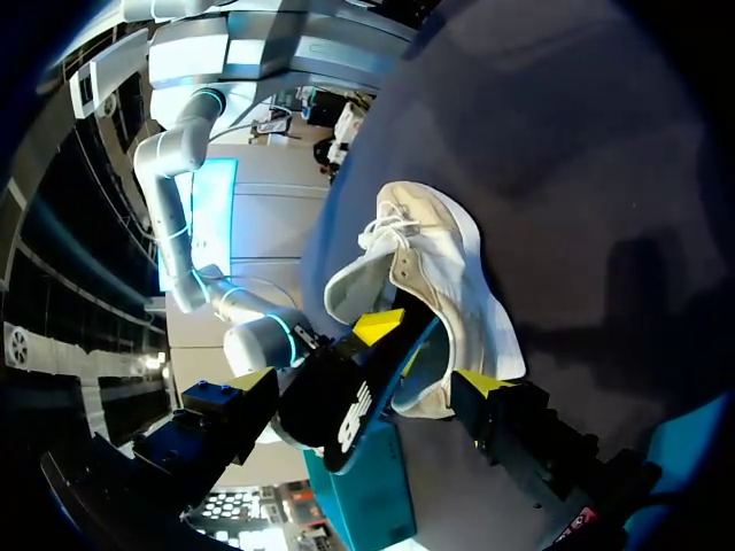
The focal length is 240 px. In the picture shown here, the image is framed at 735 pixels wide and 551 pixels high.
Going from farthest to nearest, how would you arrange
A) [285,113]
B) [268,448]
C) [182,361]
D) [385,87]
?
[285,113]
[268,448]
[182,361]
[385,87]

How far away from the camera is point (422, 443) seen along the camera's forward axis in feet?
1.046

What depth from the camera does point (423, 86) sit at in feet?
0.950

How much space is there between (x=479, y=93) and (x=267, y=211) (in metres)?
2.473

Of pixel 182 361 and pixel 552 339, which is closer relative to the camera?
pixel 552 339

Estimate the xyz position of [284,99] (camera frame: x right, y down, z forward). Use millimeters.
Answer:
(-918, -2067, 2071)

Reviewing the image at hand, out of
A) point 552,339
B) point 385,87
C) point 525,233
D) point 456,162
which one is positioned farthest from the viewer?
point 385,87

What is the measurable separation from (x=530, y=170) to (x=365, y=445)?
458 mm

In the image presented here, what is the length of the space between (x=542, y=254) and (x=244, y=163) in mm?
2997

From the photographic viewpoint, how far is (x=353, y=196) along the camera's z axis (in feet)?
1.781

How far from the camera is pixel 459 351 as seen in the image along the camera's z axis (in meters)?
0.170

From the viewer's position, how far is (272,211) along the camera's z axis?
2.356 metres

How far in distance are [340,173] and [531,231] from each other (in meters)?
0.545

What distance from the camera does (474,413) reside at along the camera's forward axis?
80 mm

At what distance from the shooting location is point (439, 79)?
255 mm

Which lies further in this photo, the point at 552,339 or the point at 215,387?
the point at 552,339

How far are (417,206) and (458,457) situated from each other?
0.326 m

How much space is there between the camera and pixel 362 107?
1.945 metres

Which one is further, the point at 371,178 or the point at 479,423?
the point at 371,178

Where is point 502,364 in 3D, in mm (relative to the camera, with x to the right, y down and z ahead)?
(122, 74, 182)

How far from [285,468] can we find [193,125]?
2795 mm

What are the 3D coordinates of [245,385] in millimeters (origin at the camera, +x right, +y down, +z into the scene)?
(-44, 38, 76)

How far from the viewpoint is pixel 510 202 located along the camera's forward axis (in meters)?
0.199
